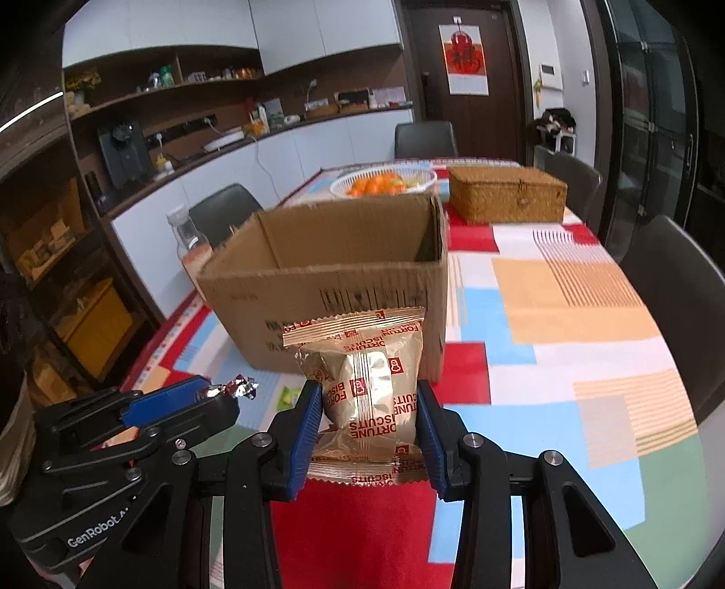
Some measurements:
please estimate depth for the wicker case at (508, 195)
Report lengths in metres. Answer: 0.478 m
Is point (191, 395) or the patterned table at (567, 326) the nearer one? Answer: point (191, 395)
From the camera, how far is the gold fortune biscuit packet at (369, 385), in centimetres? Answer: 9.8 cm
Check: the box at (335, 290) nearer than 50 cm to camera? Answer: yep
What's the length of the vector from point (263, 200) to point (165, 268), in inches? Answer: 31.8 in
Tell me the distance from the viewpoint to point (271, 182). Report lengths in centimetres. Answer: 158.0 cm
